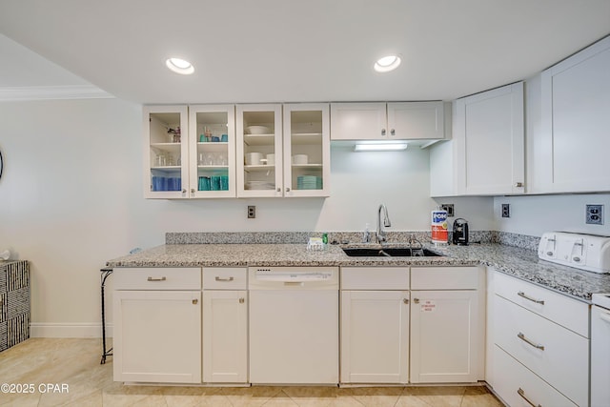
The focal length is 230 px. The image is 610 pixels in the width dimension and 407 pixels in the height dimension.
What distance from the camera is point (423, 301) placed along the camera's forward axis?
154 centimetres

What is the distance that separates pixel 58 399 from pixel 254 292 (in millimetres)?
1492

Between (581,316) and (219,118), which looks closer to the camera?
(581,316)

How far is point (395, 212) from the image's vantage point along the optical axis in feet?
7.36

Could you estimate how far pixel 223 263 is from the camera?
1.55 m

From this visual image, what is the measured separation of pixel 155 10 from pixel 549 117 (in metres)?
2.27

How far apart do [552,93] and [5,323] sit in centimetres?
464

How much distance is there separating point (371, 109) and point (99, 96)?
2578 mm

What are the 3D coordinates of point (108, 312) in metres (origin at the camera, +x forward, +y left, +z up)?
(2.25, 1.92, -1.06)

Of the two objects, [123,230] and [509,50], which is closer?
[509,50]

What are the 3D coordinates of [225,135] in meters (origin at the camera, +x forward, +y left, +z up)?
(2.00, 0.69, 0.59)

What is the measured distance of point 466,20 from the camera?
109cm

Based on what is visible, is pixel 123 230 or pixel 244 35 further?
pixel 123 230

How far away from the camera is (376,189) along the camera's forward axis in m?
2.24

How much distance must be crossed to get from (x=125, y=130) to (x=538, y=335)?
3.44 metres

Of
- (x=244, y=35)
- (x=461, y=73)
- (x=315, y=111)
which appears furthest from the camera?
(x=315, y=111)

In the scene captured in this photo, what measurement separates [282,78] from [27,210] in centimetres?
283

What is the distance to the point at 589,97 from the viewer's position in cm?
126

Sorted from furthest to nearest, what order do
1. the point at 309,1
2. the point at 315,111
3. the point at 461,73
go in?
the point at 315,111
the point at 461,73
the point at 309,1

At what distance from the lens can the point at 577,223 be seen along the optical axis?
5.07 ft

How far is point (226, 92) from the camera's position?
1781mm

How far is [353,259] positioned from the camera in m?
1.57

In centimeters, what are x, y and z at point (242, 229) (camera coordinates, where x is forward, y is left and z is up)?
(225, 61, -25)
